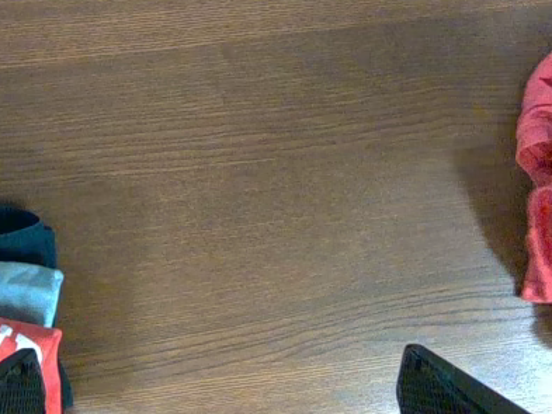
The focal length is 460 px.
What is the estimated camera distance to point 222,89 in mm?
386

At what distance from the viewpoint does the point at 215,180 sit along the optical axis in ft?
1.25

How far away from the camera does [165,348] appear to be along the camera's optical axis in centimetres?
37.2

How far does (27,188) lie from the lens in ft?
1.18

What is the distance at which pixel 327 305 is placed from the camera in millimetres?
394

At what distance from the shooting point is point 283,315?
388 mm

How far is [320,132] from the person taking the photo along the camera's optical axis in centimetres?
39.7

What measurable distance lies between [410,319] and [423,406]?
0.33m

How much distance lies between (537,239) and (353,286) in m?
0.15

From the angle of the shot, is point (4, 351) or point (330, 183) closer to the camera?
point (4, 351)

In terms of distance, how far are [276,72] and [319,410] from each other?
290 mm

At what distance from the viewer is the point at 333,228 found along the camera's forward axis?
39.6cm

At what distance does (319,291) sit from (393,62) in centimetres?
20.8

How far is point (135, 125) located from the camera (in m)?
0.37

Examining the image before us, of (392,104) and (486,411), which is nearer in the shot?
(486,411)

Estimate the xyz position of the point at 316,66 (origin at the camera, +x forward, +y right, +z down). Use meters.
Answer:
(0.398, 0.034, -0.121)

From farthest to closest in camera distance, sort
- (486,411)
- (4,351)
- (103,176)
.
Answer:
1. (103,176)
2. (4,351)
3. (486,411)

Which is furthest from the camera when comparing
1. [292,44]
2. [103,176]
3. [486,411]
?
[292,44]

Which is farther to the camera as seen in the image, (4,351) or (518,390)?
(518,390)

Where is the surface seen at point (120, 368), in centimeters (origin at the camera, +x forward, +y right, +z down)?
(36.6, -13.0, 13.4)

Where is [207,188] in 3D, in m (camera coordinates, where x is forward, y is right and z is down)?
(0.381, -0.059, -0.015)

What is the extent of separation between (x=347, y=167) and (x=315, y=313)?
0.13 m

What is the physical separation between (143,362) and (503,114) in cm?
37.7
